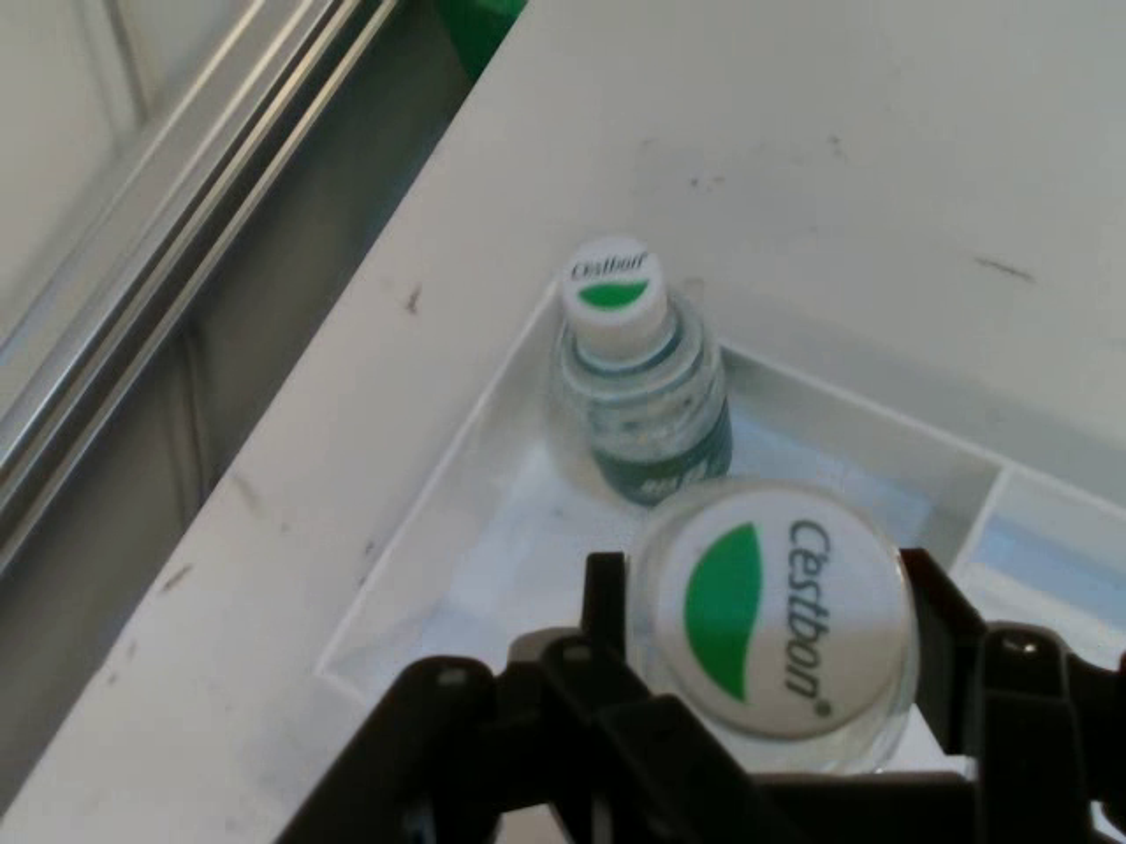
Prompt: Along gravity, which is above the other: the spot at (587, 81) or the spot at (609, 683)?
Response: the spot at (609, 683)

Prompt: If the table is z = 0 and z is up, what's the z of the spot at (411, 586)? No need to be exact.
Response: 45 mm

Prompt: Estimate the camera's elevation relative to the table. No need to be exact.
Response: 469 mm

